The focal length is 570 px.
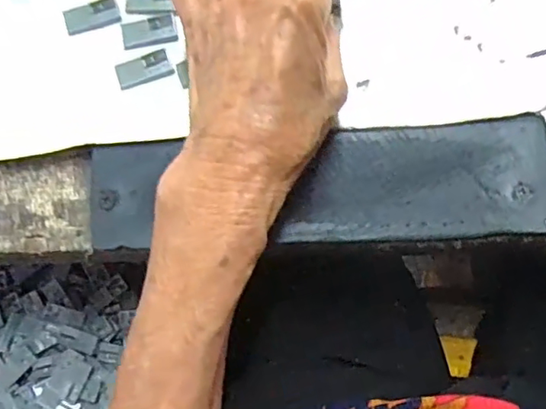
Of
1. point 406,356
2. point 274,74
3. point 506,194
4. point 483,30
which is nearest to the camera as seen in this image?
point 274,74

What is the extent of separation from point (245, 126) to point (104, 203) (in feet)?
0.294

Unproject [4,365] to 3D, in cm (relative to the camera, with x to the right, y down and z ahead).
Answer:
(-18.4, 11.1, 40.3)

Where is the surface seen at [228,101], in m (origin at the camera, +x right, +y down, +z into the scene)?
(-0.017, -0.039, 0.219)

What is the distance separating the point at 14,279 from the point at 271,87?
11.86 inches

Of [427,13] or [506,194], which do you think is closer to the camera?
[506,194]

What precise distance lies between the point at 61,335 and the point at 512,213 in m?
0.309

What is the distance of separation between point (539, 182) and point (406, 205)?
63 mm

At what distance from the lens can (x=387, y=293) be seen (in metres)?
0.392

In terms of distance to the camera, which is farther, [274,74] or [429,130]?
[429,130]

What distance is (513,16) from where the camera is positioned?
0.946ft

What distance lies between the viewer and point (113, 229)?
0.869ft

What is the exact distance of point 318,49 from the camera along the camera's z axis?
0.220 meters

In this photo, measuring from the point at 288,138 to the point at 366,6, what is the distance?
0.117 metres

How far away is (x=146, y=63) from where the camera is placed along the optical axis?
0.959ft

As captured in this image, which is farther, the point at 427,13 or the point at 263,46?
the point at 427,13

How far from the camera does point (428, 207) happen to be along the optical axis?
0.855ft

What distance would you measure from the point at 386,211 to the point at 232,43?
101 millimetres

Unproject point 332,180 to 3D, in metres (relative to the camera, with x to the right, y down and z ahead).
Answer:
(0.027, -0.011, 0.265)

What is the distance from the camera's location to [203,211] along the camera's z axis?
0.217 m

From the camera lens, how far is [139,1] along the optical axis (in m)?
0.302

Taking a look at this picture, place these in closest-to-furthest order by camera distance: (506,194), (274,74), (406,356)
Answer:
(274,74) → (506,194) → (406,356)

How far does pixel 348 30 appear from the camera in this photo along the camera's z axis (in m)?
0.292
